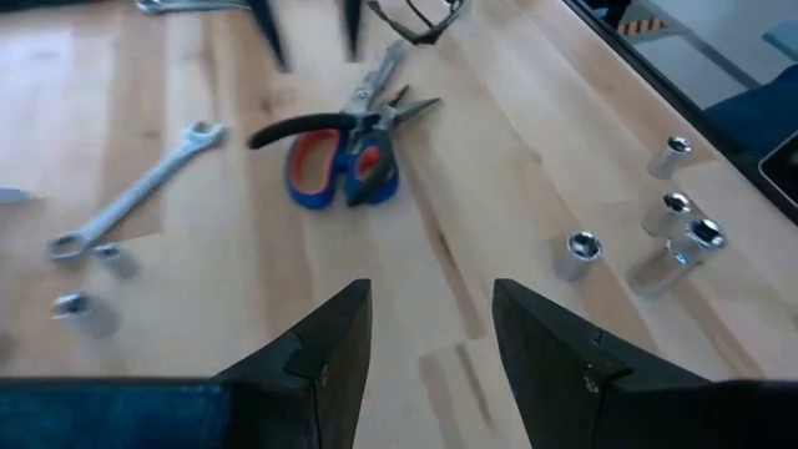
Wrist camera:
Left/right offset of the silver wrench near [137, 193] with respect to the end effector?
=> 192 mm to the left.
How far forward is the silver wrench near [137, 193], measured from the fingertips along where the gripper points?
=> 169 mm.
